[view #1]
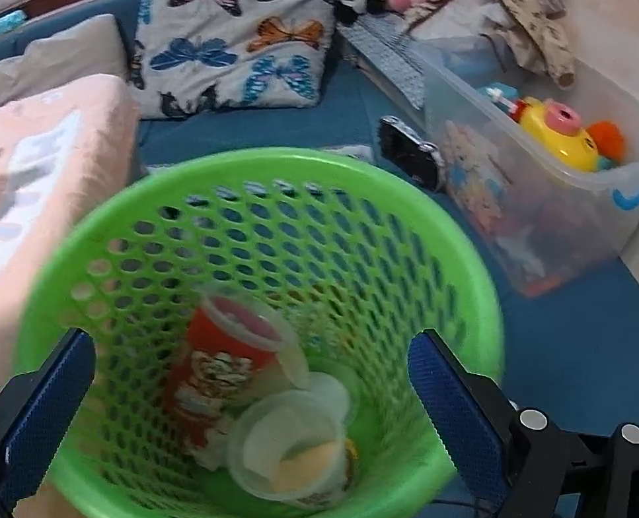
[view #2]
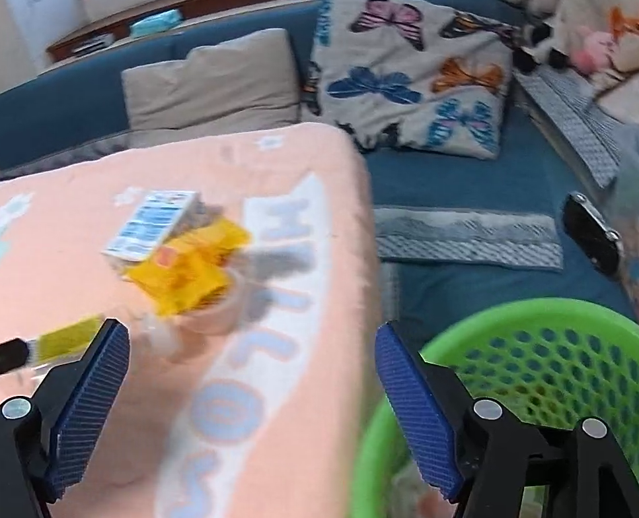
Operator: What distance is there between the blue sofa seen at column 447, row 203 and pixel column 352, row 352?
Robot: 65.5 centimetres.
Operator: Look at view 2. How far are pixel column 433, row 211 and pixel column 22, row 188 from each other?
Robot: 83.5 centimetres.
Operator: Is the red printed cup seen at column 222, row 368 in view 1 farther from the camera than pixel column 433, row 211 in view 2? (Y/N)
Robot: N.
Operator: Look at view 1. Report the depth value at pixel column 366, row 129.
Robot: 91.3 centimetres.
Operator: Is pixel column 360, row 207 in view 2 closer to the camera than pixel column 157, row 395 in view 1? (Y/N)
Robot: N.
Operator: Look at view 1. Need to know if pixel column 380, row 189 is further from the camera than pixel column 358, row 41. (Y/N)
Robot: N.
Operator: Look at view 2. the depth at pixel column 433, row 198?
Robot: 89.5 centimetres.
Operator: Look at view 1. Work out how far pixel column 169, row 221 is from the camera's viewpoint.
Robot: 29.6 centimetres.
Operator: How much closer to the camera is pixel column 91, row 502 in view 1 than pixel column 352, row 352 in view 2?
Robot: 17.7 centimetres.
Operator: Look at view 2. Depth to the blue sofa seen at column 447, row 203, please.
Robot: 87.6 centimetres.
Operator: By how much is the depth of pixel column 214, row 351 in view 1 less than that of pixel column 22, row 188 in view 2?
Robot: 29.5 centimetres.
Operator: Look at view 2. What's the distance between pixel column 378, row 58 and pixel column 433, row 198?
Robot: 43.1 centimetres.
